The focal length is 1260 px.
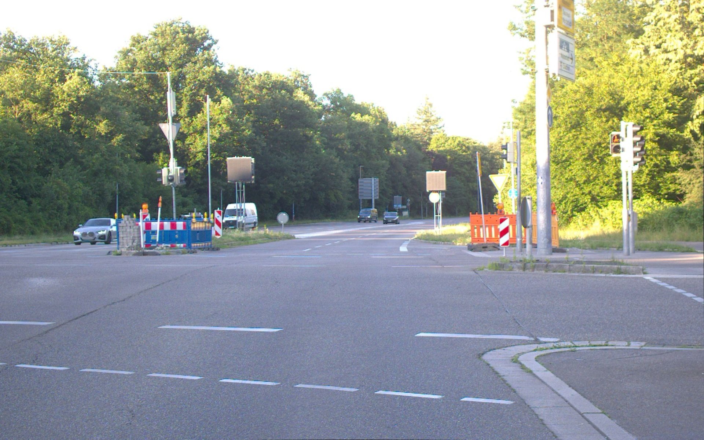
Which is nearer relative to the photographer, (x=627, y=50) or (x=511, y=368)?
(x=511, y=368)

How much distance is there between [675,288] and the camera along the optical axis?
18.6 meters

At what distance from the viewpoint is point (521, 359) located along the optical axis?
11.5 meters

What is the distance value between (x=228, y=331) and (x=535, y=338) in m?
3.44

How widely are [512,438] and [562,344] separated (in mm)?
4819

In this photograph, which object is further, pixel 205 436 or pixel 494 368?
pixel 494 368

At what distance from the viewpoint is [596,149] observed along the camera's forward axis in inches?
2336

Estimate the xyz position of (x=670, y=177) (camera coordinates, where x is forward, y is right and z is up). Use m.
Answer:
(59.70, 15.22, 1.81)

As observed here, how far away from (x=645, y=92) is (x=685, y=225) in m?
14.1

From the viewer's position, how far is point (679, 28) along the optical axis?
216ft

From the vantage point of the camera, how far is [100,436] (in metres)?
8.04

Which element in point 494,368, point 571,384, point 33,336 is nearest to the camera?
point 571,384

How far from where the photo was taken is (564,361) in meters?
11.5

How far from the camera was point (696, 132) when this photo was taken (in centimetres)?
6139

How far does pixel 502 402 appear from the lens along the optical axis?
920 centimetres

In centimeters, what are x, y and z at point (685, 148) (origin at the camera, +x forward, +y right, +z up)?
(6244, 1670, 330)

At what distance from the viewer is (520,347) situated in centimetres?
1245

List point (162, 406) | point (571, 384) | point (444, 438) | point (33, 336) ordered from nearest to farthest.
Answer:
point (444, 438) < point (162, 406) < point (571, 384) < point (33, 336)

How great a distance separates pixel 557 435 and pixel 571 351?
414 centimetres

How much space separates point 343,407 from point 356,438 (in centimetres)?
111

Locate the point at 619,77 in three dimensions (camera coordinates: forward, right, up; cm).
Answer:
(6453, 1388, 705)

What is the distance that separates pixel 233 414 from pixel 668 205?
45.5 meters

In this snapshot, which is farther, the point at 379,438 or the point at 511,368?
the point at 511,368
